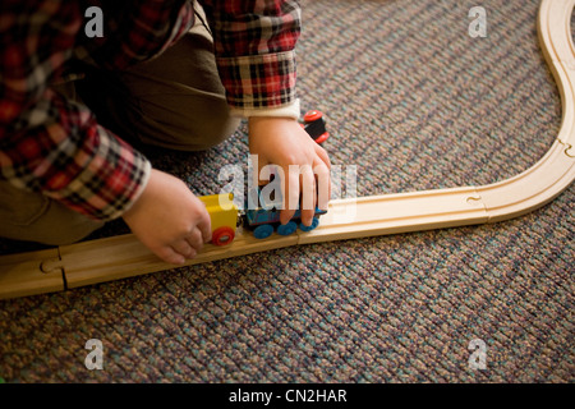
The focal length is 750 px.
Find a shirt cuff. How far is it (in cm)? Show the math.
Location: (270, 111)
Opposite edges: (230, 113), (298, 110)
Span in pixels = √((298 − 230)² + (113 − 110)²) = 68 px
Actual span ≈ 6.6 cm
Depth = focal length × actual span ÷ span in pixels = 750 × 6.6 ÷ 68 = 72.8 cm
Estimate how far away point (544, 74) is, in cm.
99.1
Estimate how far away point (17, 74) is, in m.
0.571
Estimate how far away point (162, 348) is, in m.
0.728
